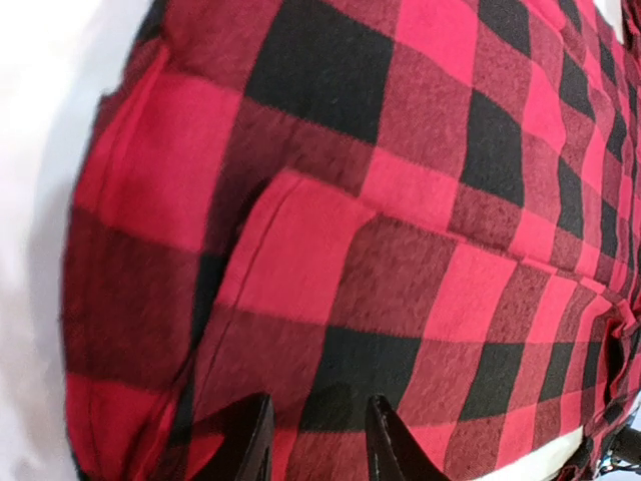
Depth of the surface at (207, 310) from the viewer? About 8.2 centimeters.
Let me check the distance from the surface at (297, 381) to the surface at (370, 79). Close to 9.3 centimeters.
So how far away from us is the surface at (370, 79) in this picture? It's roughly 9.7 centimeters from the lens.
In this picture, how far from the camera is the surface at (516, 228)? Looks like 13.1 centimeters.
From where this photo was taken, how far away is the surface at (47, 136)? Roughly 6.6 centimeters.
What is the Euclidean distance between the surface at (516, 228) and the surface at (207, 310)? The distance is about 12.6 centimeters.
